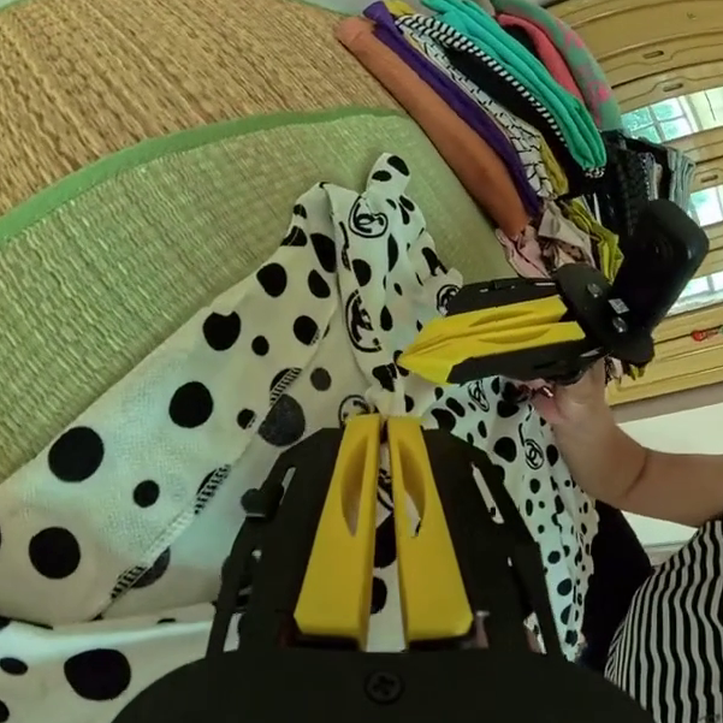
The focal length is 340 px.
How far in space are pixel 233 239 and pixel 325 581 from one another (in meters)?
0.21

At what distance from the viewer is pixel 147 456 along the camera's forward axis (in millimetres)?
132

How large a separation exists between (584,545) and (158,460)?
2.349 ft

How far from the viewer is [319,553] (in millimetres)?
69

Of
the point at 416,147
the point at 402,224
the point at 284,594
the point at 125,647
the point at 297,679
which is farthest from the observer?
the point at 416,147

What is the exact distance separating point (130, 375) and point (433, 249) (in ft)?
1.07

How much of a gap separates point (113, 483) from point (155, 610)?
0.06 m

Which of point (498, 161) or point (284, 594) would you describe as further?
point (498, 161)

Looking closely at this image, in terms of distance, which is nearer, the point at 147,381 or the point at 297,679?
the point at 297,679

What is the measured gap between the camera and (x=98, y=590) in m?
0.10

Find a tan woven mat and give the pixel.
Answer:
(45, 86)

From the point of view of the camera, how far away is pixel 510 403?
0.41 meters

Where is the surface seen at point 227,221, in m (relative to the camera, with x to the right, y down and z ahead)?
(-0.087, -0.094, 0.209)

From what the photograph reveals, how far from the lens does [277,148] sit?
0.864 feet

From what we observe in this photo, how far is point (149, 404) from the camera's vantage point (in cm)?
13.8

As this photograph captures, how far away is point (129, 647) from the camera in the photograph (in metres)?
0.09

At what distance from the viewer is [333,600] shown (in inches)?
2.29

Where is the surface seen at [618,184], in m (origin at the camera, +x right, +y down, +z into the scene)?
(0.815, -0.632, 0.848)

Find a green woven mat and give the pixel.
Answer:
[45, 290]
